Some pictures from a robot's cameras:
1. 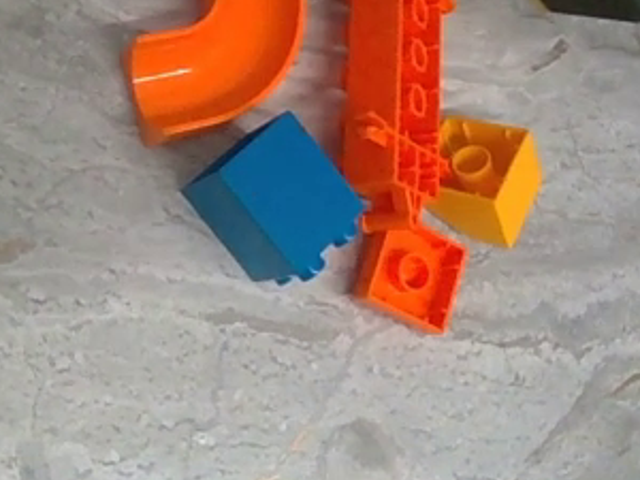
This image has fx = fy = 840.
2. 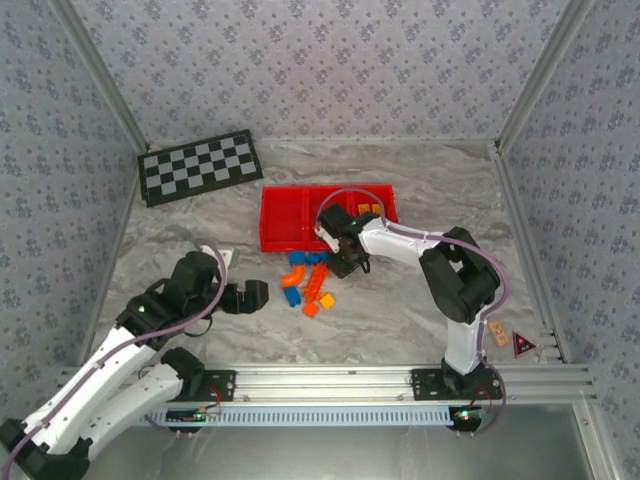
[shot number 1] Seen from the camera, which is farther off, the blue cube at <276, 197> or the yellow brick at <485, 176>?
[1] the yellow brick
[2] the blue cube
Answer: [1]
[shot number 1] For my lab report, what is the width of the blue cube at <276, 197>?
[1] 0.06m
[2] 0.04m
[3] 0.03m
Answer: [2]
